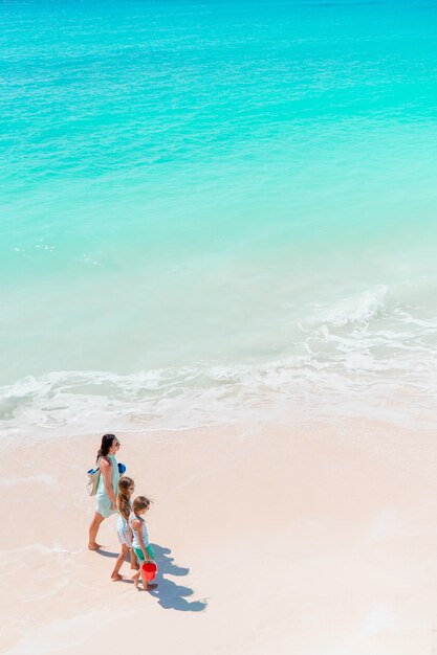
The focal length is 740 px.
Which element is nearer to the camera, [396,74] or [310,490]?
[310,490]

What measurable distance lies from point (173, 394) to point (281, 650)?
5.17 m

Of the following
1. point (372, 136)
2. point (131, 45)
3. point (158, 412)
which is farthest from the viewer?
point (131, 45)

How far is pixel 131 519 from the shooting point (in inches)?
268

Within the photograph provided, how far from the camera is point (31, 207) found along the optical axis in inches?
723

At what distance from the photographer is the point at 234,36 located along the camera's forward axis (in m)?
44.3

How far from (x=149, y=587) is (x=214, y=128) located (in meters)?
19.9

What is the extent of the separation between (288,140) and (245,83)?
28.0 ft

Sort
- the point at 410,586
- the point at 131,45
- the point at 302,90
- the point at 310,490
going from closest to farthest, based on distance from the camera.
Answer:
the point at 410,586
the point at 310,490
the point at 302,90
the point at 131,45

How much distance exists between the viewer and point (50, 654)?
20.3 ft

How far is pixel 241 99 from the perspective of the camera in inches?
1098

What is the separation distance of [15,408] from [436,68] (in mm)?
29757

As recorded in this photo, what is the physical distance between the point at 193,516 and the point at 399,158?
653 inches

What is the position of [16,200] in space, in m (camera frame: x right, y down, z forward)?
(-5.14, -3.24, 18.81)

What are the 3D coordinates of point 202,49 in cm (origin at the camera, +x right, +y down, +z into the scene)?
(-83, -1472, 3916)

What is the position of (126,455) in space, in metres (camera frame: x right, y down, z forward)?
(-1.15, 1.60, 9.25)

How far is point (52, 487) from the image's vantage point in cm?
871

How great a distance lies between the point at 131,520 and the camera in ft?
22.3

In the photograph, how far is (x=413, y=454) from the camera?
898cm

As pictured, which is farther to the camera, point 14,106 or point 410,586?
point 14,106

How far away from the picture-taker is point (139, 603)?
22.2 feet

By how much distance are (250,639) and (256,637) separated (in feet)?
0.16

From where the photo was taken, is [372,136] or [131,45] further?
[131,45]
